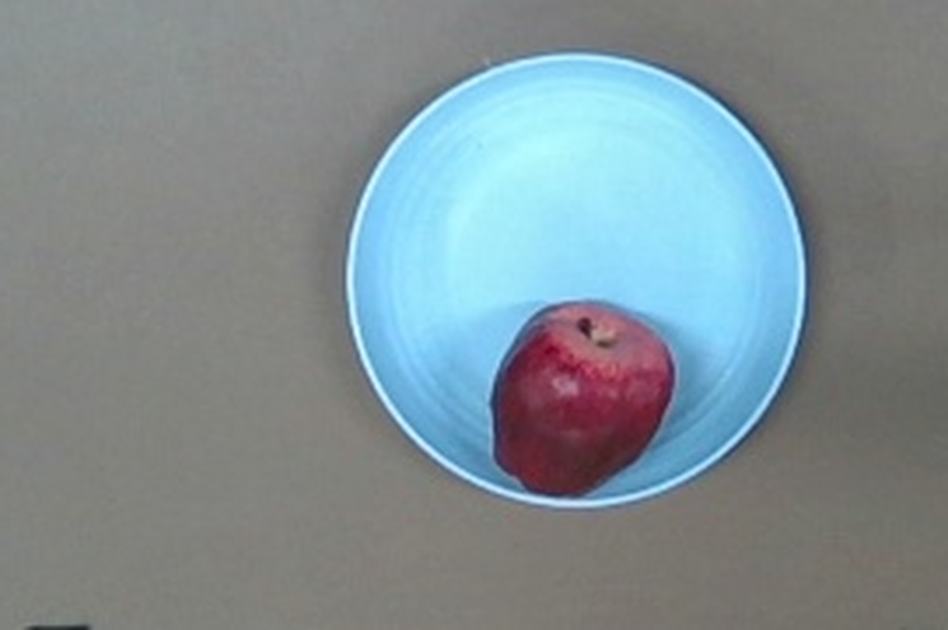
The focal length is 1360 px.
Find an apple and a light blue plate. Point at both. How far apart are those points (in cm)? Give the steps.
Apple: pixel (582, 393), depth ≈ 55.9 cm
Light blue plate: pixel (557, 176), depth ≈ 60.5 cm
Difference in the image plane ≈ 9.1 cm
Depth difference = 60.5 − 55.9 = 4.6 cm
Distance = √(difference in the image plane² + depth difference²) = √(9.1² + 4.6²) = 10.2 cm
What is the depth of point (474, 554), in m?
0.63
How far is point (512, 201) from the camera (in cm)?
60.6
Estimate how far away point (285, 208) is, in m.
0.61
